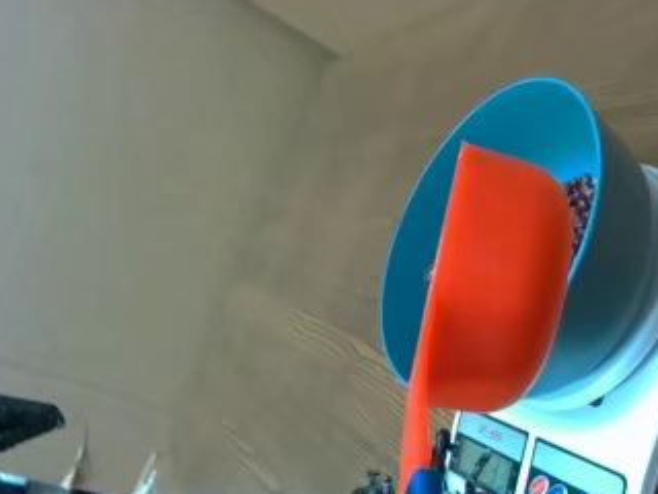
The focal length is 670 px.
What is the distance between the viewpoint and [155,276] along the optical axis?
3.607 ft

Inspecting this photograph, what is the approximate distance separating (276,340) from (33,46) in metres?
0.54

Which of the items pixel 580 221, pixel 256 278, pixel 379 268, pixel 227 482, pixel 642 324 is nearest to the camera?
pixel 642 324

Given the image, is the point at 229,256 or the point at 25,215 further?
the point at 229,256

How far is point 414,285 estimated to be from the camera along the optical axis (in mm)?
397

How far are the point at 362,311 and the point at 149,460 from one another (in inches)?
25.24

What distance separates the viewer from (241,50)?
1088 mm

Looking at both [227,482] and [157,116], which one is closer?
[227,482]

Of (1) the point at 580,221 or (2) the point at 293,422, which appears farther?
(2) the point at 293,422

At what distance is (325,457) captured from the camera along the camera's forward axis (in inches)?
23.39

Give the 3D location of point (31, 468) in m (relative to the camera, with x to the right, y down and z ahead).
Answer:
(-0.444, 0.338, 1.086)

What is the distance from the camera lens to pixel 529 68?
0.55m

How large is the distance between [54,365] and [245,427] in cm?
42.1

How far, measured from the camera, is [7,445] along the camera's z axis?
1.234 ft

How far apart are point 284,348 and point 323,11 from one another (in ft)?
1.54

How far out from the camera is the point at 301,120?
112.5 centimetres

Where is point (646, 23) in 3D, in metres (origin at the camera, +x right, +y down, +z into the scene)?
(0.218, -0.155, 0.437)

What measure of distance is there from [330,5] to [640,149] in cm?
61.3

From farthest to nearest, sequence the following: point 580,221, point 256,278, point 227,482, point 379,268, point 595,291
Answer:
point 256,278 > point 227,482 > point 379,268 > point 580,221 > point 595,291

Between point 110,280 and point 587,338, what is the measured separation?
0.92 metres

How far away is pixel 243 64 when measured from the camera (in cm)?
109.3

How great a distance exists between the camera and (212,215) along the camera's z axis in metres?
1.11

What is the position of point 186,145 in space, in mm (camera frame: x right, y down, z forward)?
(-212, -154, 1085)
